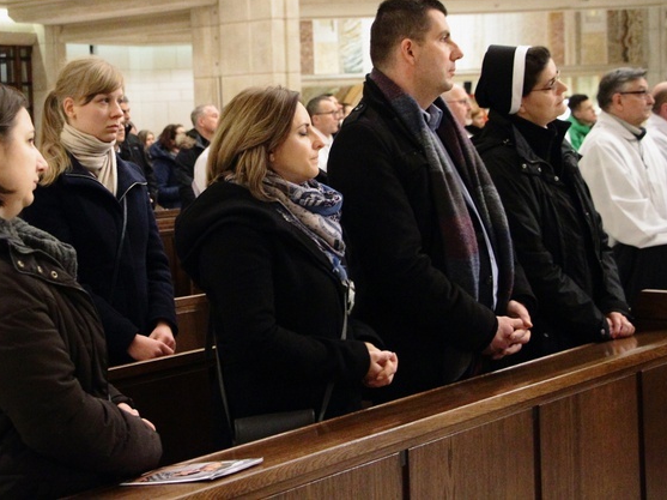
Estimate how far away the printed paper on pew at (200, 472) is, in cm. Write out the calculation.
Edges: (120, 484), (262, 459)
Real size ≈ 28.0 cm
Size in the image = √((262 - 120)² + (484 - 459)²) = 144 px
Focal length ≈ 1090 px
Depth = focal length × real size / size in the image = 1090 × 28.0 / 144 = 211.9 cm
